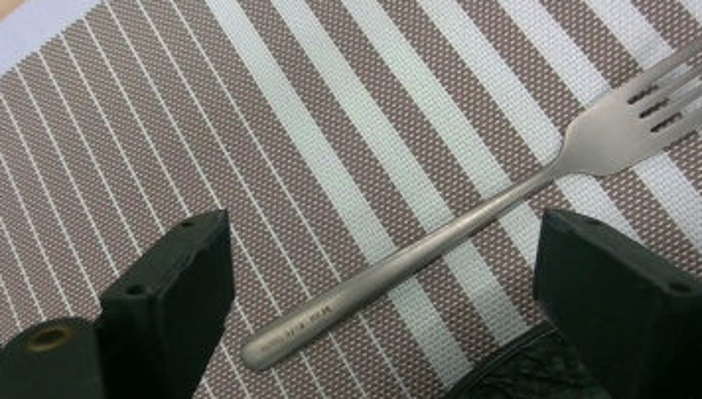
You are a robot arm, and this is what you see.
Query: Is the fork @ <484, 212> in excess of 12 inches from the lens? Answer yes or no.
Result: No
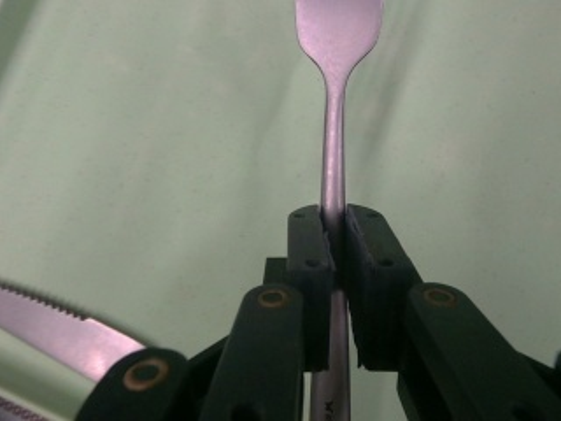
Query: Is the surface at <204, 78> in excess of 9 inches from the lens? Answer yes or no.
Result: No
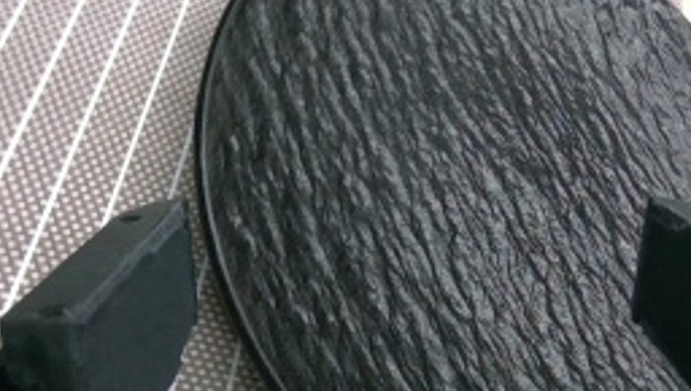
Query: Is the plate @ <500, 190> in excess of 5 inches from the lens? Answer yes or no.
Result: Yes
